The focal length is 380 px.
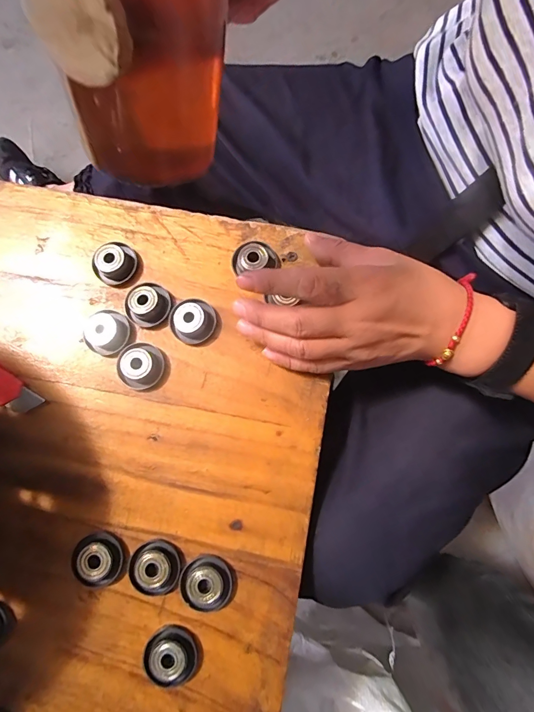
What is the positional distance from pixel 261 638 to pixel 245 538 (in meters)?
0.061

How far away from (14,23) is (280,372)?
4.117 ft

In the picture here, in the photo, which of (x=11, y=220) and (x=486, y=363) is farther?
(x=11, y=220)

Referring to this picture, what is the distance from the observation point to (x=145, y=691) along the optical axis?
0.775 ft

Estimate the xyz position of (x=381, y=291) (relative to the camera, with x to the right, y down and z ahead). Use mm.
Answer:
(67, -38, 223)

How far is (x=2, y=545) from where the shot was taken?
0.255 metres

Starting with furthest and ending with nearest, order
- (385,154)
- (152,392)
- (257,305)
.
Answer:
(385,154), (152,392), (257,305)

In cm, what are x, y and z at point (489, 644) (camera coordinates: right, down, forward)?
(17.0, 22.1, 29.0)

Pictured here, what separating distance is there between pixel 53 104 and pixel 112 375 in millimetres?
962

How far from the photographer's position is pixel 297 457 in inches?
10.23

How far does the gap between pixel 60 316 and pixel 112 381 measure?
0.065 meters

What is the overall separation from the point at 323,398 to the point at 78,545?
19.0 cm

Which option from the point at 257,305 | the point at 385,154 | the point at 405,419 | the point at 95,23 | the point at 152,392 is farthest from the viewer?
the point at 385,154

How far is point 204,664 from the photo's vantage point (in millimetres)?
239

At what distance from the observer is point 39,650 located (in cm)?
24.2

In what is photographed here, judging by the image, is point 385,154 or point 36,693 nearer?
point 36,693

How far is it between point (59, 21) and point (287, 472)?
241 millimetres

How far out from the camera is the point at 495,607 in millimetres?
321

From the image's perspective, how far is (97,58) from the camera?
10.5 cm

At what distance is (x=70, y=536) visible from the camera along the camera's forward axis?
0.254 m

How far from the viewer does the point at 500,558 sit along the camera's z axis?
2.269 feet

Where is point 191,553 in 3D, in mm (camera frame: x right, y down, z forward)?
(-50, 130, 250)

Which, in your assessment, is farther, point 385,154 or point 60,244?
point 385,154
